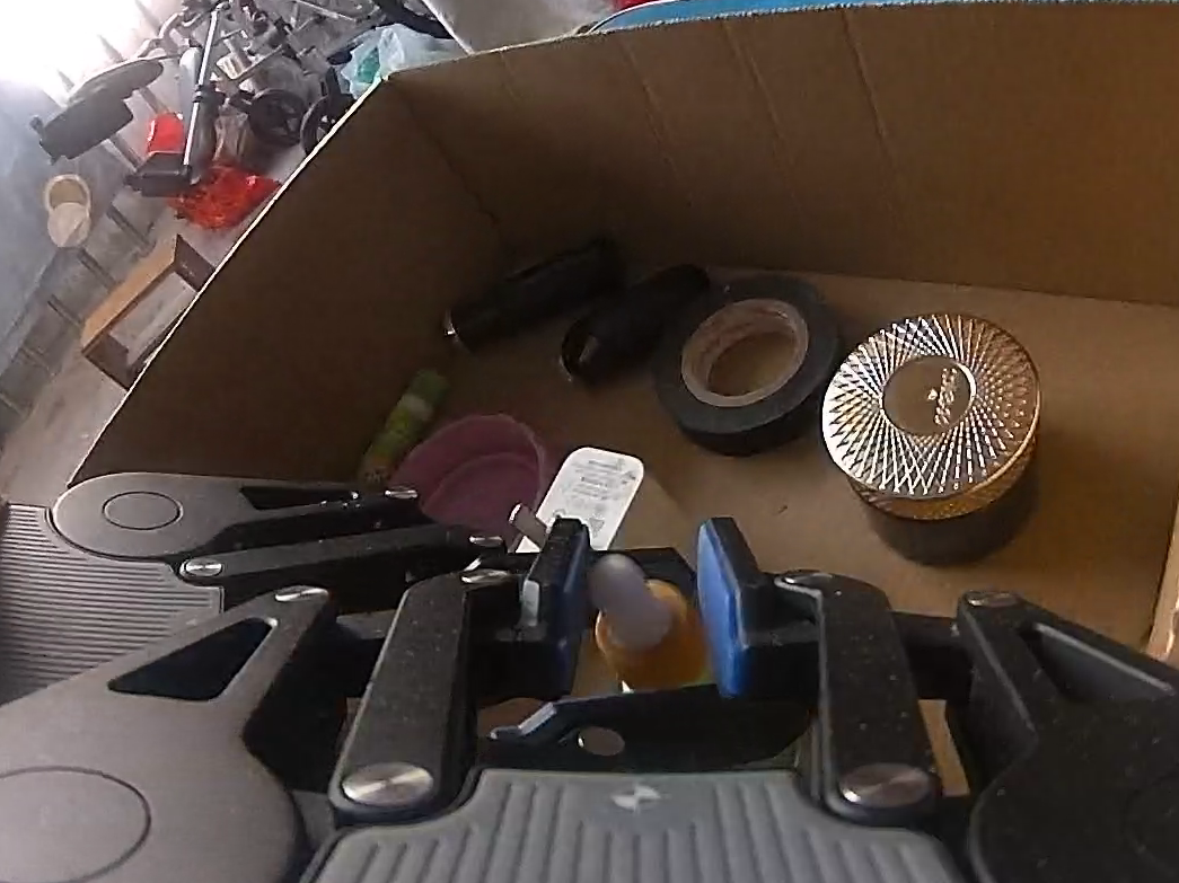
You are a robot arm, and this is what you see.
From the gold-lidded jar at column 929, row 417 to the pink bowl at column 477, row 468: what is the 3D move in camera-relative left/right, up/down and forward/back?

Left: 14.2 centimetres / down: 3.1 centimetres / forward: 11.8 centimetres

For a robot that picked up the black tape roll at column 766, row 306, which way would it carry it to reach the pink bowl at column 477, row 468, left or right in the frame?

Left

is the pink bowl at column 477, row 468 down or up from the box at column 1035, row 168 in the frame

Down

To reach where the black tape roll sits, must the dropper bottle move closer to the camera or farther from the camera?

Farther

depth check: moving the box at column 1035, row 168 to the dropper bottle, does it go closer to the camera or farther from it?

Closer

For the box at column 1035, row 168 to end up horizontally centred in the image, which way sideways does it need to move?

Left

